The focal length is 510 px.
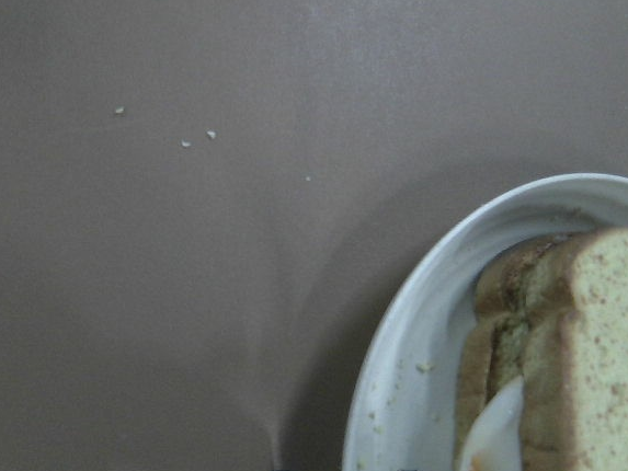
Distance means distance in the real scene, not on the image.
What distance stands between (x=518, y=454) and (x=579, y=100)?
15.1cm

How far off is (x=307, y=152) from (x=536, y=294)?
8.8cm

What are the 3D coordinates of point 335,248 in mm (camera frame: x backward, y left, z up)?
(-176, -8, -4)

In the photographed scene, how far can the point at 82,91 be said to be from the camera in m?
0.15

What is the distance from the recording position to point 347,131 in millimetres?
182

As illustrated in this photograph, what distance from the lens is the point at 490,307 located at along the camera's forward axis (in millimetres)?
178

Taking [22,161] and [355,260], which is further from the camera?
[355,260]

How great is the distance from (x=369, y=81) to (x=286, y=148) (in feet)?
0.14

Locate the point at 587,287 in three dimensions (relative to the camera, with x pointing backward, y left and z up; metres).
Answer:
(-0.153, -0.082, -0.016)

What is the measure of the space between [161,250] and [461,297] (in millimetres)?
106

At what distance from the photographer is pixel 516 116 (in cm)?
20.8

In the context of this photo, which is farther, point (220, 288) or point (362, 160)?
point (362, 160)

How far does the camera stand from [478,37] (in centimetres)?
20.6

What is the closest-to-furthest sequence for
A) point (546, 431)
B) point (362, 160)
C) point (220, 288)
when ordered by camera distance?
point (546, 431)
point (220, 288)
point (362, 160)

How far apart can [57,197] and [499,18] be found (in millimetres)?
182

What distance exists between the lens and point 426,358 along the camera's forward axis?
0.18 m

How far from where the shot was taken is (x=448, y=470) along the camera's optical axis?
0.583ft

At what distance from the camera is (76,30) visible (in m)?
0.16

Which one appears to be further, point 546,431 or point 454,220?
point 454,220

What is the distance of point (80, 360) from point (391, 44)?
15.2 cm

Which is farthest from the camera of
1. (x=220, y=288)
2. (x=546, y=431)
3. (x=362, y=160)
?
(x=362, y=160)

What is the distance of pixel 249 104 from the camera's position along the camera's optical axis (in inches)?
6.75

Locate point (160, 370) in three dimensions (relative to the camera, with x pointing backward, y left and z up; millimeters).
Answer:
(-154, 46, -41)
